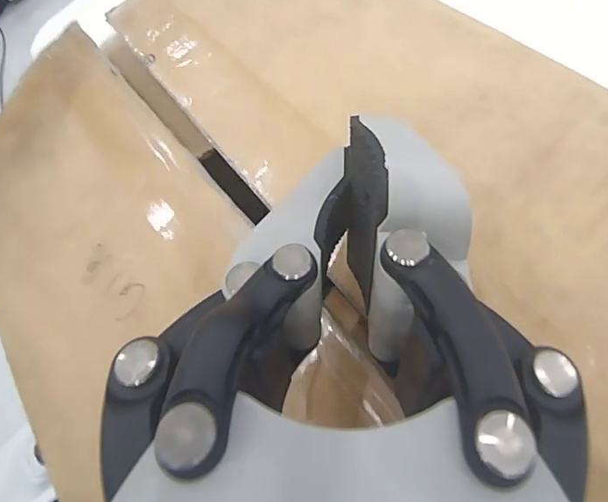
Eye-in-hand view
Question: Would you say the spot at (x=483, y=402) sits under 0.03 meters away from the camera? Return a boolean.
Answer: False

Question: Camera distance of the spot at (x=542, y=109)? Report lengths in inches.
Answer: Approximately 5.4 inches

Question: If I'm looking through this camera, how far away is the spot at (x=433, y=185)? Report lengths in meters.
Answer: Approximately 0.092 meters

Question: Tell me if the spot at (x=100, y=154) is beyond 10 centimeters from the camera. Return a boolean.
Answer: True

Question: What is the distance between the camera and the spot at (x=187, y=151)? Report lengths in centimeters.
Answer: Approximately 19.3 centimeters

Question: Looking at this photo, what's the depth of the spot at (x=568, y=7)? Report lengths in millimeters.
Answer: Approximately 300 millimeters

